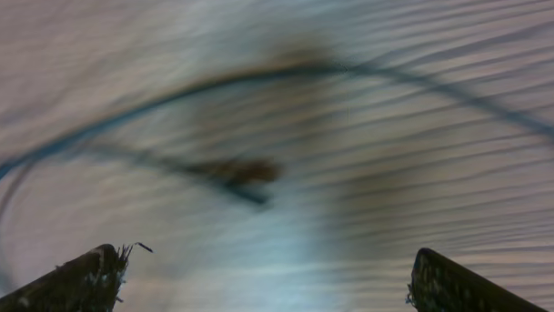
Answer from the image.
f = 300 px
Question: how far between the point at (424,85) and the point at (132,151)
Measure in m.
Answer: approximately 0.16 m

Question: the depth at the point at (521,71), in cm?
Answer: approximately 14 cm

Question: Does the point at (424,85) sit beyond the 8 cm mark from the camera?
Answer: yes

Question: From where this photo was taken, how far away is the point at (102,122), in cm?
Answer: approximately 16 cm

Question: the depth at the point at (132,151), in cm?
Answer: approximately 16 cm

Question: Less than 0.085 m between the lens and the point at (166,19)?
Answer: no

